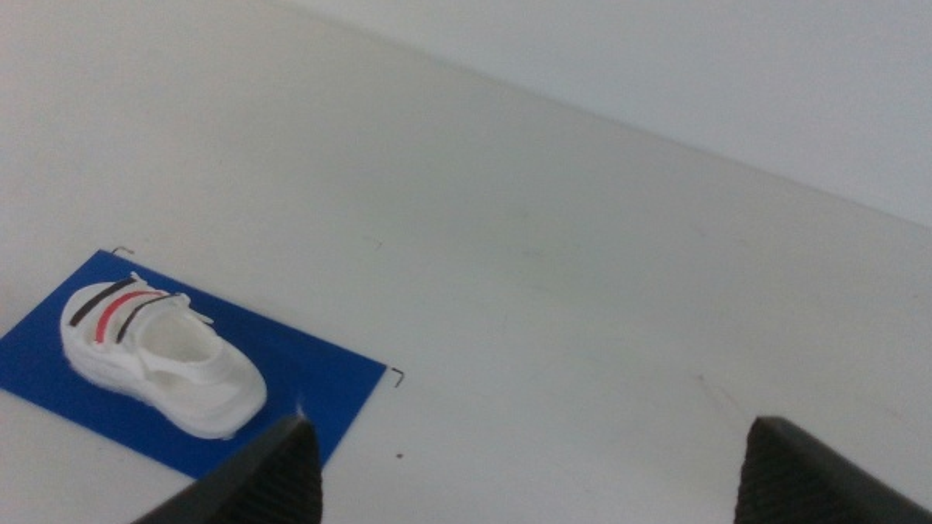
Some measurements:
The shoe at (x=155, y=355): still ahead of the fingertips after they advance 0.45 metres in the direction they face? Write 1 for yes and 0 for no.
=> 0
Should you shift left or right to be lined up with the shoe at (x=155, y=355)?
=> Left
